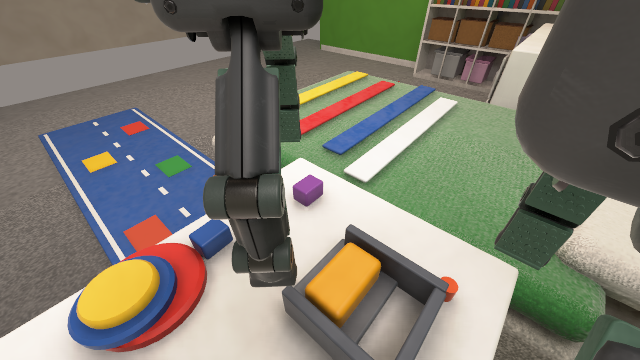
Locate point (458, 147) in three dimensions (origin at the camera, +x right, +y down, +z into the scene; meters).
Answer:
(0.576, -0.135, 1.063)

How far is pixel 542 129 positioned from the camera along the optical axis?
0.024 metres

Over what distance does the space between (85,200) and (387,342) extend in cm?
213.2

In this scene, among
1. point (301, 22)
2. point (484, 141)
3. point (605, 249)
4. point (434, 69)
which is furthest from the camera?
point (434, 69)

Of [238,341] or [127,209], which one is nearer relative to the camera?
[238,341]

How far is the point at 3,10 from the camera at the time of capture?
4.067 metres

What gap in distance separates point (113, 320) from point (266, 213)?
0.996ft

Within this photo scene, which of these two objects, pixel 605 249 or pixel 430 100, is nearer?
pixel 605 249

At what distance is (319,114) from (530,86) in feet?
4.218

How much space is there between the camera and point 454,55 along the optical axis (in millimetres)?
3286

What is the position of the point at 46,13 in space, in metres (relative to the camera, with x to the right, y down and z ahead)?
(-4.711, -2.868, 4.404)

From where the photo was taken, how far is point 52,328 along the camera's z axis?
0.303 meters

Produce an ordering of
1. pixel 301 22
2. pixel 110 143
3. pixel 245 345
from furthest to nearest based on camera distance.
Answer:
pixel 110 143 → pixel 245 345 → pixel 301 22

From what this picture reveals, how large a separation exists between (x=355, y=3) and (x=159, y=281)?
4.981 m

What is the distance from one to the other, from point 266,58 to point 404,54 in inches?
178.05

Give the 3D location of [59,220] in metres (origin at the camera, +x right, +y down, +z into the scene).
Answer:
(-1.603, 0.249, 1.573)

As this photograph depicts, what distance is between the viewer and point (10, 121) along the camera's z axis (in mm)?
2638

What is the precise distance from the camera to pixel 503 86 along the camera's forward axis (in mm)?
1496

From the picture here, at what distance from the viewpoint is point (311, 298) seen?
290 millimetres

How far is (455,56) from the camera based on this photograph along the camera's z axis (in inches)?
129.11

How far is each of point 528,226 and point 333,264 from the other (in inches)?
8.51

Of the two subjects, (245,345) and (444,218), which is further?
(444,218)

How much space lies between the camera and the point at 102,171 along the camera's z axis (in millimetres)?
1932
